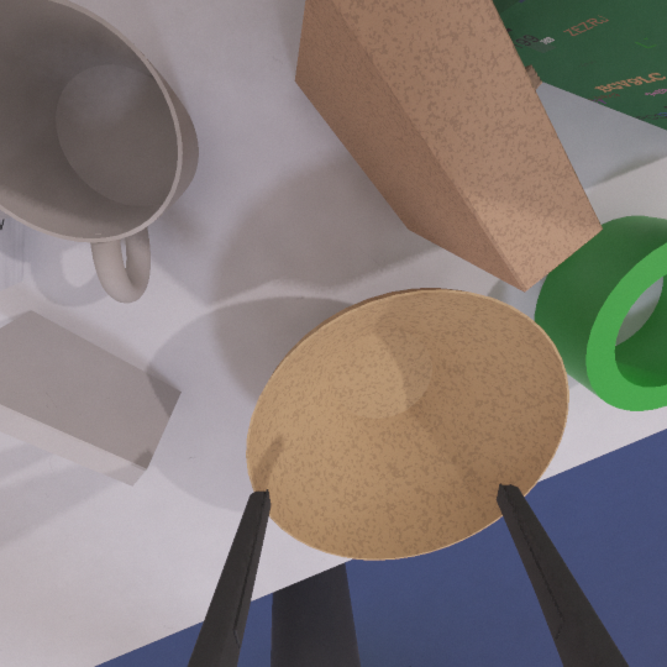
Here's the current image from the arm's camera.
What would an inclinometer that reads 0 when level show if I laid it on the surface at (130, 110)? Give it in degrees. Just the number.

0

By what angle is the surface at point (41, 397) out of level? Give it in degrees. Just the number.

90

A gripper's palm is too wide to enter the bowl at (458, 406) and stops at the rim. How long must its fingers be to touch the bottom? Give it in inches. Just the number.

2.7

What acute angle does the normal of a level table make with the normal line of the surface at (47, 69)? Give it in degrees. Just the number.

83

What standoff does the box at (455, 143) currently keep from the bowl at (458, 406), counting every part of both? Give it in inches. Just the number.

0.5

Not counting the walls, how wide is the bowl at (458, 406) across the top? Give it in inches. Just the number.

6.2

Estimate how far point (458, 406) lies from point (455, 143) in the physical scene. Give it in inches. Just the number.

7.2

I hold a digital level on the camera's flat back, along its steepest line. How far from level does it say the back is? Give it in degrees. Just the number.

25

